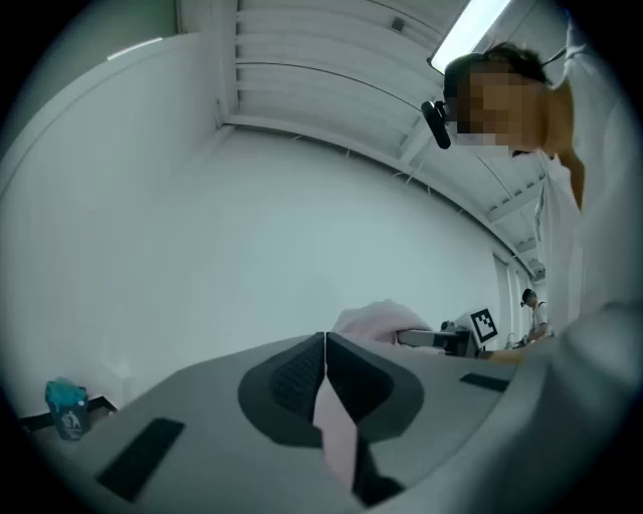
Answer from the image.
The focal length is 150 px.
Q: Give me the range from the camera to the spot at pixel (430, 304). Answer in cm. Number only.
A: 109
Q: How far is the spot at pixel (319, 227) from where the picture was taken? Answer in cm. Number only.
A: 105
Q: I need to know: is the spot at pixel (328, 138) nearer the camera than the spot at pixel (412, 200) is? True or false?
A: true
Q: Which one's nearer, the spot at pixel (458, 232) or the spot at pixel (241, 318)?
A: spot at pixel (241, 318)
